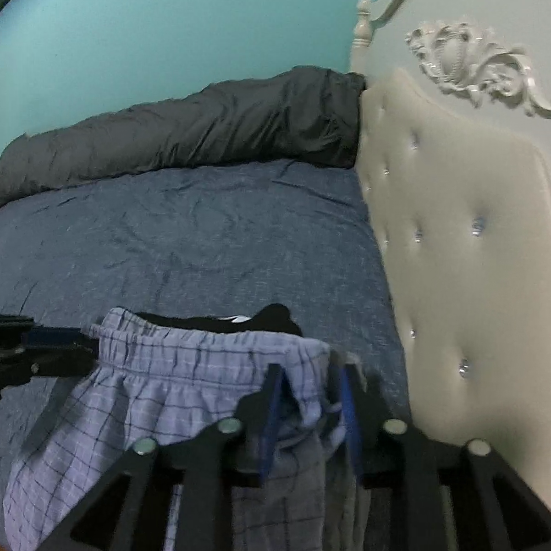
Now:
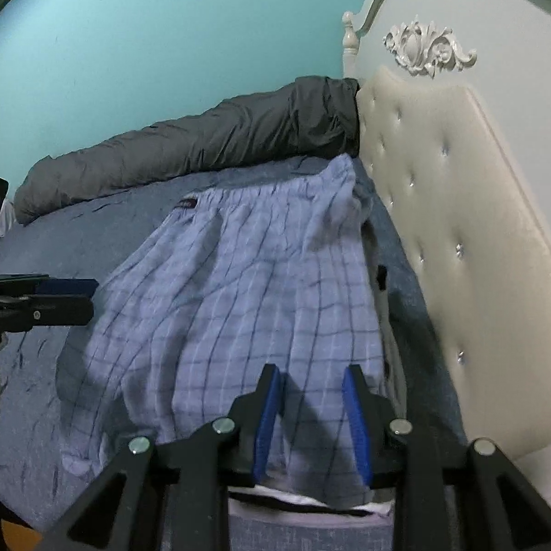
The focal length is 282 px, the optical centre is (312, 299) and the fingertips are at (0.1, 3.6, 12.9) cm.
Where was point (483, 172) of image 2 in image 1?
[530, 300]
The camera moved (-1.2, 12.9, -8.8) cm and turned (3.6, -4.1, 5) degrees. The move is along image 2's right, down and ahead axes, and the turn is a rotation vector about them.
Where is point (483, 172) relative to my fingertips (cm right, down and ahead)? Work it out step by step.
Same point in image 1: (530, 300)
Lens distortion: too large to triangulate
Depth ≈ 23.3 cm
Right of the camera ≈ 18.0 cm
Down from the camera ≈ -13.4 cm
From the fingertips = (right, down, depth) − fingertips = (18.0, -13.4, 23.3) − (0.1, 3.6, 12.9) = (17.9, -17.0, 10.4) cm
Between the fingers? no
